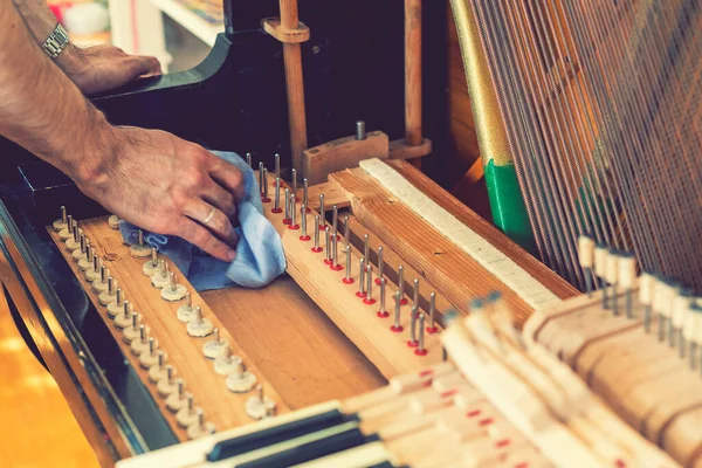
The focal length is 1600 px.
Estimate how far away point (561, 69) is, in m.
1.386
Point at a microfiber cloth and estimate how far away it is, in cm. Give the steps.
Pixel: (248, 248)
Edge pixels: (125, 241), (279, 235)
Span in the image = sqrt((279 - 125)^2 + (241 - 235)^2) = 154 px
Actual span: about 14.0 cm
Depth = focal length * actual span / span in the image = 1600 * 14.0 / 154 = 145.5 cm
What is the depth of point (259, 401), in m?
1.231
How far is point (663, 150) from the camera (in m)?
1.257
